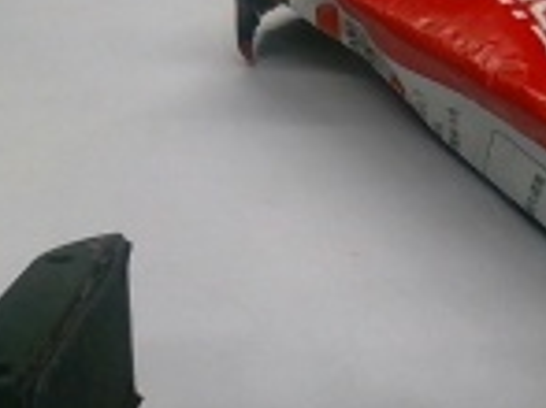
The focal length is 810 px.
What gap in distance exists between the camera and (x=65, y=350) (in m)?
0.076

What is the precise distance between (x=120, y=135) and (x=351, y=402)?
0.084 meters

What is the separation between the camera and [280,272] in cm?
15.5

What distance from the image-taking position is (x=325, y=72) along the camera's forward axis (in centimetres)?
19.8

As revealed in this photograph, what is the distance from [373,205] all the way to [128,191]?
0.169 feet

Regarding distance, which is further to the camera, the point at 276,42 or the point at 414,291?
the point at 276,42

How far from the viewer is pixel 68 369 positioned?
0.251 feet

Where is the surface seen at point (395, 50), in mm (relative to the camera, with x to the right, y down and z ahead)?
(24, -30, 159)

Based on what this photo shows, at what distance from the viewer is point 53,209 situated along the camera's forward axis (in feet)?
0.552

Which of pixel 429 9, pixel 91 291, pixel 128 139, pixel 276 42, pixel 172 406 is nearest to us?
pixel 91 291

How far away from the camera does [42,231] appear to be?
0.164 m

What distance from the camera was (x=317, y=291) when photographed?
152 mm

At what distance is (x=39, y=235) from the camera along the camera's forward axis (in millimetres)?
163

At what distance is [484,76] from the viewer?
146 millimetres

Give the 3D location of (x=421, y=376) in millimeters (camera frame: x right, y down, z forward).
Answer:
(26, 30, 138)

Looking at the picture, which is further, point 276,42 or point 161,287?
point 276,42

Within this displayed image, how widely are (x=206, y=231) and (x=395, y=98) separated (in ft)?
0.193

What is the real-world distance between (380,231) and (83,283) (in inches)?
3.39

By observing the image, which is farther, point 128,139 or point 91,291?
point 128,139

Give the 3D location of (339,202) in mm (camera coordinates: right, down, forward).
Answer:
(14, 0, 168)

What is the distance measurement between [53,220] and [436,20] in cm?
8.6

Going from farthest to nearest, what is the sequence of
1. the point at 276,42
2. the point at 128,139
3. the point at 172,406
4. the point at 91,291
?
the point at 276,42 > the point at 128,139 > the point at 172,406 > the point at 91,291

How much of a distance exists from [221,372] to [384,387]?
0.028 m
